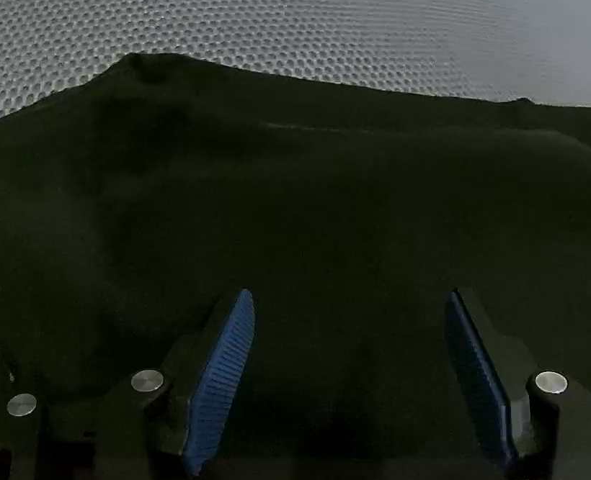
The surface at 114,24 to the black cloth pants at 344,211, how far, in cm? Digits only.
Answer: 15
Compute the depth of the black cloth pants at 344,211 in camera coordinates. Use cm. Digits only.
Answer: 18
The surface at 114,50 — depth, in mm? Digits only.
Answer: 192
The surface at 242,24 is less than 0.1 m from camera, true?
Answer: No.
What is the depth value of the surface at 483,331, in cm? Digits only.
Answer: 9
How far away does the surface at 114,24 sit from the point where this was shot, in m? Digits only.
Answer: 0.20
